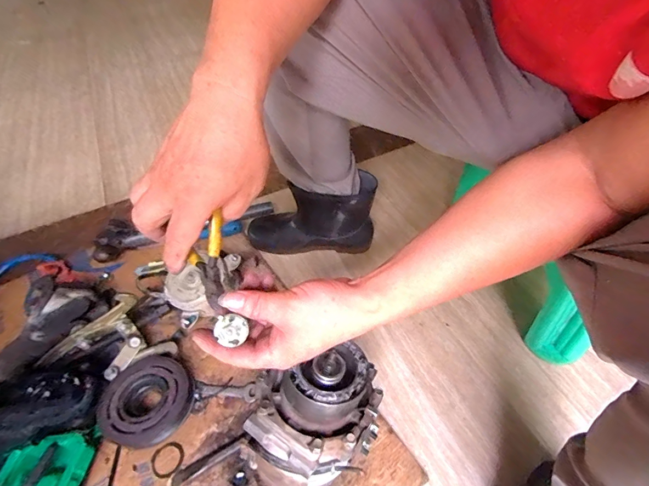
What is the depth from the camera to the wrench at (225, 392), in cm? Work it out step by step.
Opposite edges: (195, 391), (255, 393)
Actual span across the view: about 8.8 cm
Apparent span = sqrt((255 - 195)^2 + (393 - 391)^2) = 60 px
Focal length: about 360 px
Depth = focal length * actual span / apparent span = 360 * 8.8 / 60 = 52.8 cm
